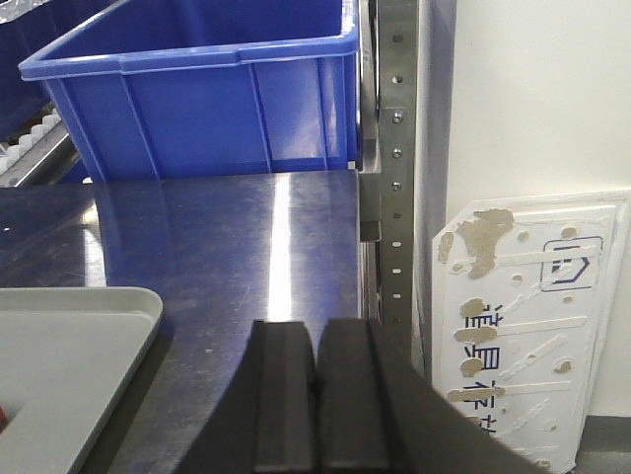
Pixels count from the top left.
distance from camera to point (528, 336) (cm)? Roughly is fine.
The depth is 85 centimetres.
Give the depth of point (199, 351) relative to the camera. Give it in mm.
Close to 310 millimetres.
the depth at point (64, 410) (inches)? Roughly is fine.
Roughly 11 inches.
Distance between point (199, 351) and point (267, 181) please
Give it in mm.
It's about 251 millimetres.
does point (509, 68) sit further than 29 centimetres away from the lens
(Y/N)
Y.
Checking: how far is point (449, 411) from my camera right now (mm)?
81 millimetres.
